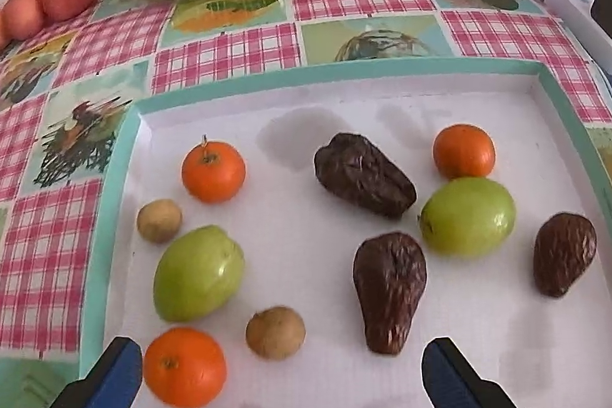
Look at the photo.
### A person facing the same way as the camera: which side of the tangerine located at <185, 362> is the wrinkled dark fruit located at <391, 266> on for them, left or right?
Right.

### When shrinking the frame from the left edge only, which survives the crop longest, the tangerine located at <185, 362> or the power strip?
The power strip.

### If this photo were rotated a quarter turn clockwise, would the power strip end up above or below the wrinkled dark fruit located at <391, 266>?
Below.

